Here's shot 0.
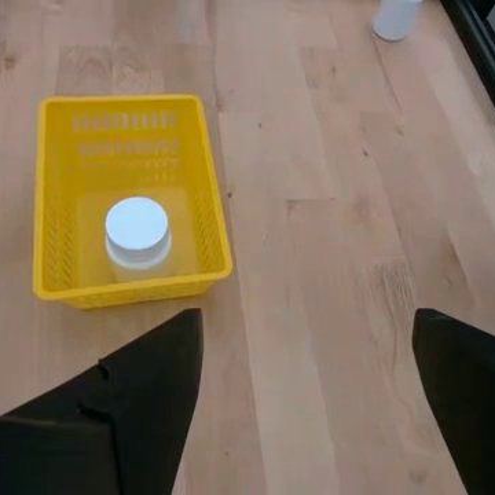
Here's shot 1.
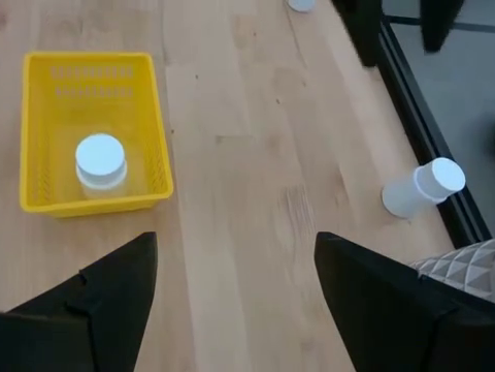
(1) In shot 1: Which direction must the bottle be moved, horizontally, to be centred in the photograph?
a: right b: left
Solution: b
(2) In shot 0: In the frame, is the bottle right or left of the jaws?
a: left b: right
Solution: a
